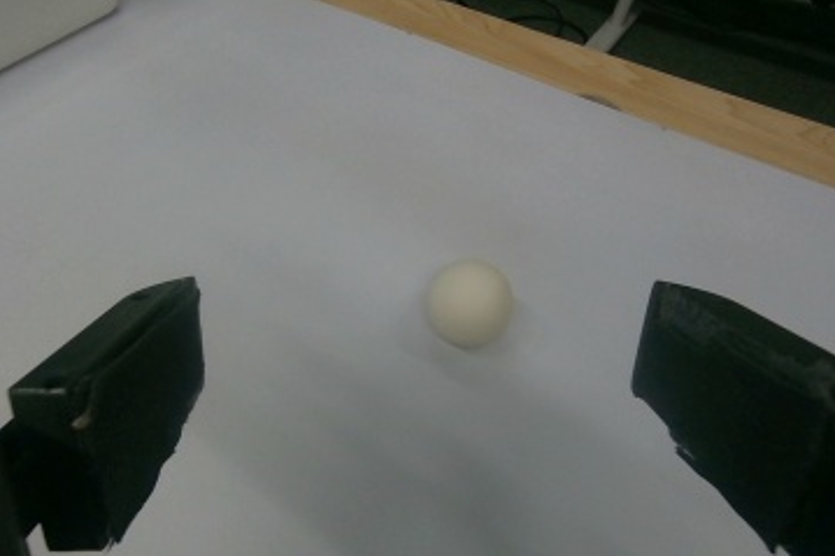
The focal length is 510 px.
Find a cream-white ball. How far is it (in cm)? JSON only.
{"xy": [468, 298], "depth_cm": 22.4}
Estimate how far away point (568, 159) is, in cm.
32.5
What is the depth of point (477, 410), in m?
0.233
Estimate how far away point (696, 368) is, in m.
0.076
